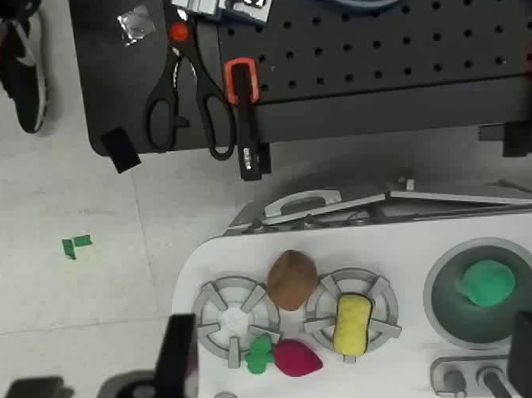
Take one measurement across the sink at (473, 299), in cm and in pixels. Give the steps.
Real span ≈ 16.3 cm
Endpoints: (440, 334), (524, 248)
Span in pixels = sqrt((524 - 440)^2 + (334 - 248)^2) = 120 px
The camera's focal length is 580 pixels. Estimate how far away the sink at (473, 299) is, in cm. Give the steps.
Depth = focal length * real span / span in pixels = 580 * 16.3 / 120 = 78.8 cm
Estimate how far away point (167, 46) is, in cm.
69.3
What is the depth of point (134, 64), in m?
0.71
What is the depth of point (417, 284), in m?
0.82
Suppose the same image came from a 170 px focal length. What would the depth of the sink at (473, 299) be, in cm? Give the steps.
Depth = focal length * real span / span in pixels = 170 * 16.3 / 120 = 23.1 cm
